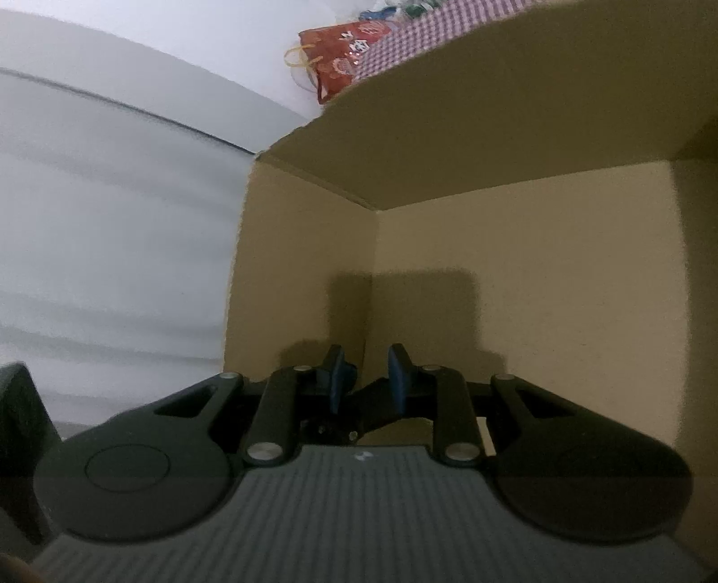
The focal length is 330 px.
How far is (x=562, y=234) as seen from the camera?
0.589ft

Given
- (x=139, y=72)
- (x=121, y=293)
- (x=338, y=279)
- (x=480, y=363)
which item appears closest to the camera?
(x=480, y=363)

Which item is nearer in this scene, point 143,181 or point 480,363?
point 480,363

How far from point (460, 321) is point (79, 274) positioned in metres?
1.013

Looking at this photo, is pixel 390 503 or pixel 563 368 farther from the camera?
pixel 563 368

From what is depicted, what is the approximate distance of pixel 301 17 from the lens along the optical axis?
0.887 meters

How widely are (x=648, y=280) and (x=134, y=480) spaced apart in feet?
0.735

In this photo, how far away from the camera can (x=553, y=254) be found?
0.599 feet

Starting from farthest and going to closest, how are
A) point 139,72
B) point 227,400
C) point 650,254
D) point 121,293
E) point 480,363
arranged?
1. point 121,293
2. point 139,72
3. point 480,363
4. point 650,254
5. point 227,400

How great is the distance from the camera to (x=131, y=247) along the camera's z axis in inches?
32.76

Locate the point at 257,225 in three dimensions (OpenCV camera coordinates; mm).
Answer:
(-73, -39, 218)

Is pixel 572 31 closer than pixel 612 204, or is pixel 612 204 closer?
pixel 572 31

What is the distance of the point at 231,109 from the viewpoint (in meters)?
0.850

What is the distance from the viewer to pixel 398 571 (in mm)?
32

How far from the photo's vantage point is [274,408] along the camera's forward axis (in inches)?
2.90

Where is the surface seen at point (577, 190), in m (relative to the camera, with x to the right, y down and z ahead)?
(0.133, -0.058, 0.175)

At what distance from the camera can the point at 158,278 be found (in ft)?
2.983

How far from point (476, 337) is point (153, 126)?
1095mm

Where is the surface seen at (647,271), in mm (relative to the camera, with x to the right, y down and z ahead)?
(158, -7, 139)

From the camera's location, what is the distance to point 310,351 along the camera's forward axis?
0.792ft

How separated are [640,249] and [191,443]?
0.711 ft

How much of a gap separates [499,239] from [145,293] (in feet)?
3.334

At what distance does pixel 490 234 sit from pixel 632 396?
0.141 metres
